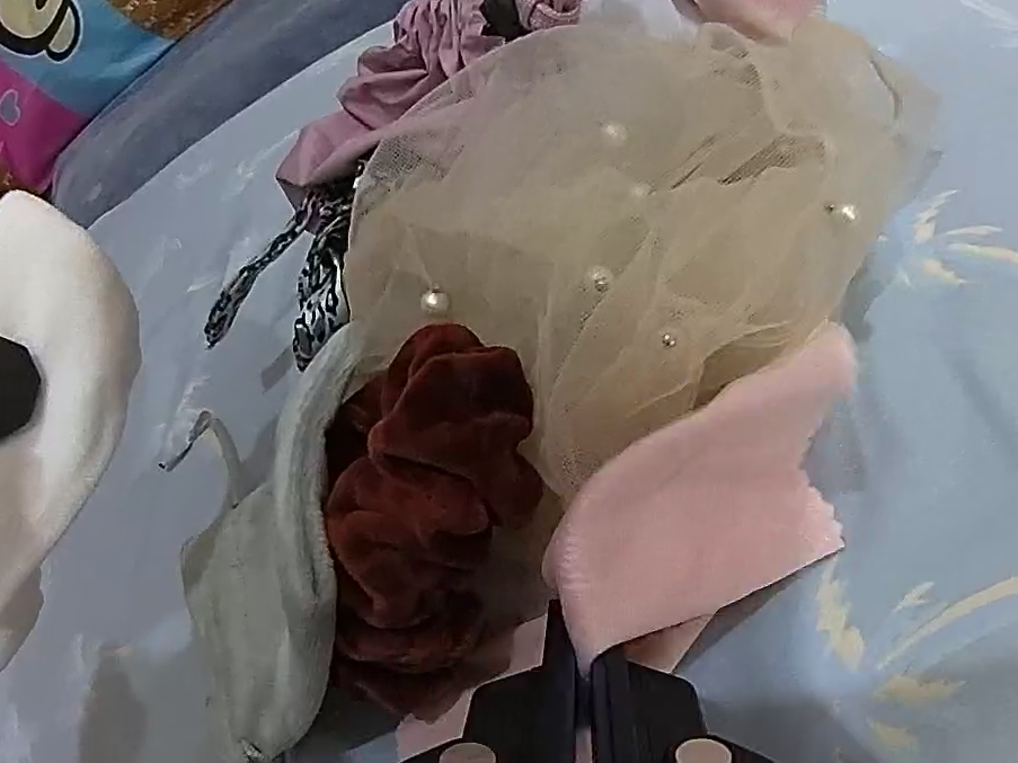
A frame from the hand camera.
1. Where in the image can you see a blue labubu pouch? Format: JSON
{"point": null}
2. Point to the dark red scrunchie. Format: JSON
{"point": [422, 511]}
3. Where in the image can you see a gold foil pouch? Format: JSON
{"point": null}
